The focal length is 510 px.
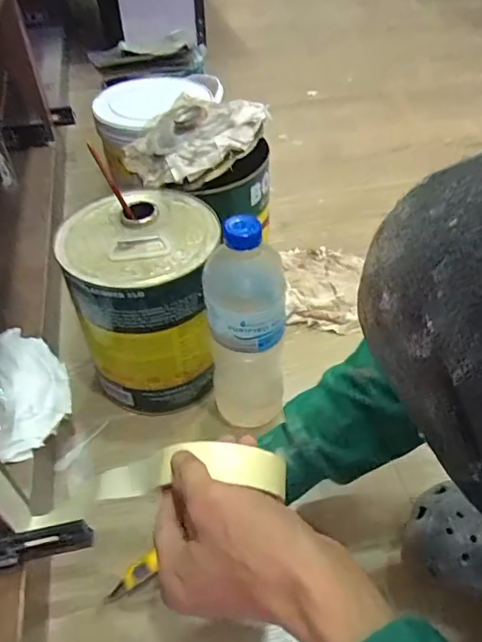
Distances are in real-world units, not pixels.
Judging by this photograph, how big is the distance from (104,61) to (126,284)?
51.4cm

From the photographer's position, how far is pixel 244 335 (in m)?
0.471

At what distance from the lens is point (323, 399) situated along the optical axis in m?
0.417

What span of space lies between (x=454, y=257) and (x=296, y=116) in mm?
1099

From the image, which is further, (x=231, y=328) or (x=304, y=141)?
(x=304, y=141)

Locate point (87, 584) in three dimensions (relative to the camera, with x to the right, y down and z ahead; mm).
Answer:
(-144, 248, 482)

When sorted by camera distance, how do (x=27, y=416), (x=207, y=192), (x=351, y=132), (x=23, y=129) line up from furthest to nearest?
(x=351, y=132)
(x=23, y=129)
(x=207, y=192)
(x=27, y=416)

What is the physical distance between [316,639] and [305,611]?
11 mm

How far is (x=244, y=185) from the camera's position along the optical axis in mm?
607

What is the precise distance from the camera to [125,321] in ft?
1.606

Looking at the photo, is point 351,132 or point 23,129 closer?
point 23,129

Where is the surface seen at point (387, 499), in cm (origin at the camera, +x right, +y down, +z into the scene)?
(15.1, 18.4, 52.6)

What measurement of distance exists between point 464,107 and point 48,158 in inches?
52.90

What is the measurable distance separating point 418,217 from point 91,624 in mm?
446

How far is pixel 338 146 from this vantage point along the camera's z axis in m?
1.168

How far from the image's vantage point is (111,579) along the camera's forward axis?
48.3 centimetres

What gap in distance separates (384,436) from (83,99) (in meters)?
1.204

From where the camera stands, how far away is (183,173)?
22.18 inches

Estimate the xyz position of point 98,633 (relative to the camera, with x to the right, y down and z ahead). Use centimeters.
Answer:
(-12.4, 27.3, 44.9)

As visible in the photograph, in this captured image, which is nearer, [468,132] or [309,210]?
[309,210]

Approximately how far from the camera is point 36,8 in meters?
1.340

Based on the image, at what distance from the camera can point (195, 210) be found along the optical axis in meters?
0.553

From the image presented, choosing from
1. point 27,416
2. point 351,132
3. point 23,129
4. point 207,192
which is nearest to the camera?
point 27,416
